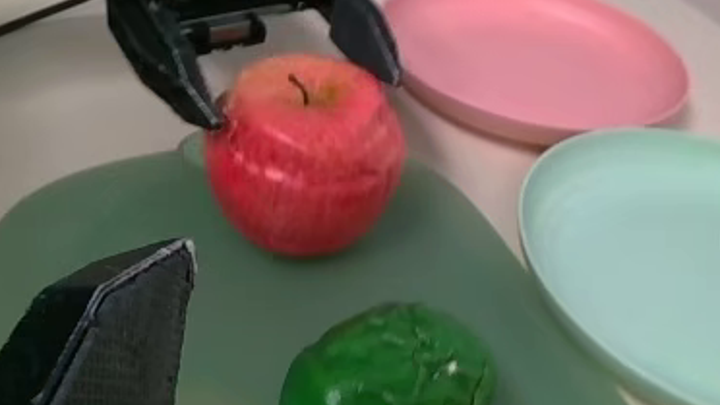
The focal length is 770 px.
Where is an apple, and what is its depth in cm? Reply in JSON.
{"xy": [304, 163], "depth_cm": 27.6}
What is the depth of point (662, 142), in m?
0.408
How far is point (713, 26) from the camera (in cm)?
61.3
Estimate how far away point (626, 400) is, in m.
0.291
